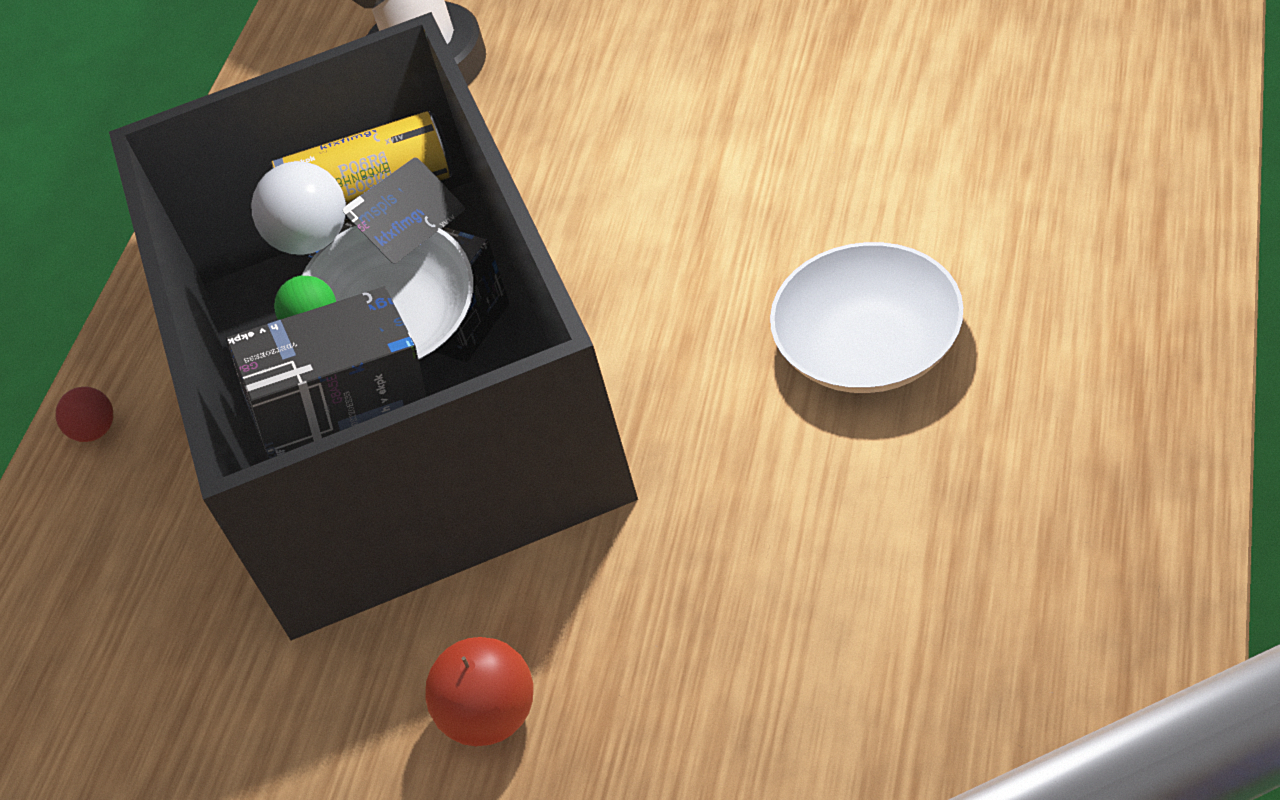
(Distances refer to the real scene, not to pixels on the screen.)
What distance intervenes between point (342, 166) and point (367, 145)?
2.5 centimetres

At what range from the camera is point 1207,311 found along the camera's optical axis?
126.0 cm

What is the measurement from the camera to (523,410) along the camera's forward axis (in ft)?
3.71

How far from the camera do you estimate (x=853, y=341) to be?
129.2cm

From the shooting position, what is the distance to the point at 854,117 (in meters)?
1.45

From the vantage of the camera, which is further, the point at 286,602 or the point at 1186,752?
the point at 286,602

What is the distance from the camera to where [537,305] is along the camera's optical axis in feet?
4.29

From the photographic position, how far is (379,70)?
1.36 meters

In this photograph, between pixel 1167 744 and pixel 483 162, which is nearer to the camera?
pixel 1167 744

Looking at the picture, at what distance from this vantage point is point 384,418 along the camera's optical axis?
110.1 centimetres

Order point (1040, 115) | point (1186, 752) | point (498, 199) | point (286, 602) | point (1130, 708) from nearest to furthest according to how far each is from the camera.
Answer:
point (1186, 752) < point (1130, 708) < point (286, 602) < point (498, 199) < point (1040, 115)

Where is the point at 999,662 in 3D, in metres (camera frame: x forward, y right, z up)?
(1.113, 0.228, -0.166)

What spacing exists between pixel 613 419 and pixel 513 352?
198mm

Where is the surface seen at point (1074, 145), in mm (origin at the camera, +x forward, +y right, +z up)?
(1384, 342, 200)

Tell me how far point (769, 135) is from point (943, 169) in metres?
0.15

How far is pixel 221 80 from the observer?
5.304 feet

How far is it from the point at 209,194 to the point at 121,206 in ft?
5.21
